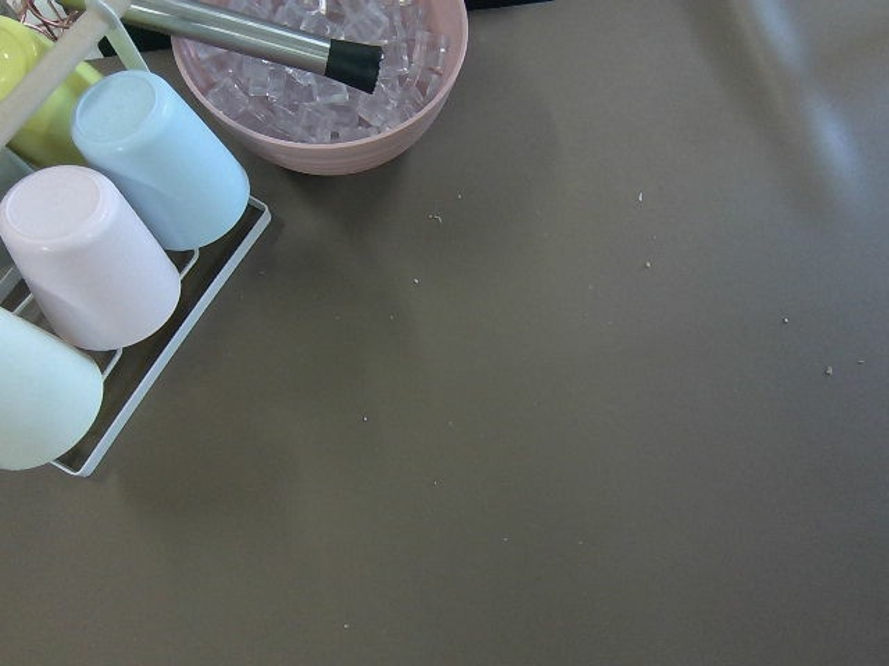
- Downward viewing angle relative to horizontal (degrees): 72
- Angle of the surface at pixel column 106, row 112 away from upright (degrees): 80
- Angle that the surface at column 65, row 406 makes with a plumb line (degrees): 21
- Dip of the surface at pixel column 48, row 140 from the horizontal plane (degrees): 61
